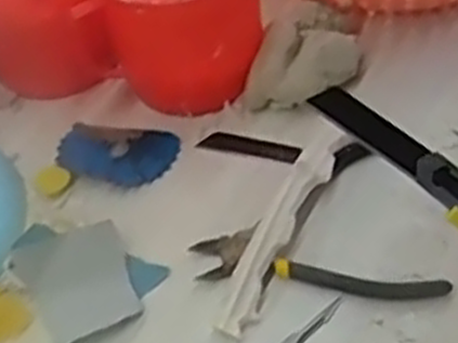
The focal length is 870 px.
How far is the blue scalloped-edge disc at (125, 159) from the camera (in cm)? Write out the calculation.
Edge pixels: (57, 150), (175, 161)
Real size ≈ 8.1 cm
Size in pixels = √((175 − 57)² + (161 − 150)²) = 119 px
Distance = focal length × real size / size in pixels = 870 × 8.1 / 119 = 59.2 cm
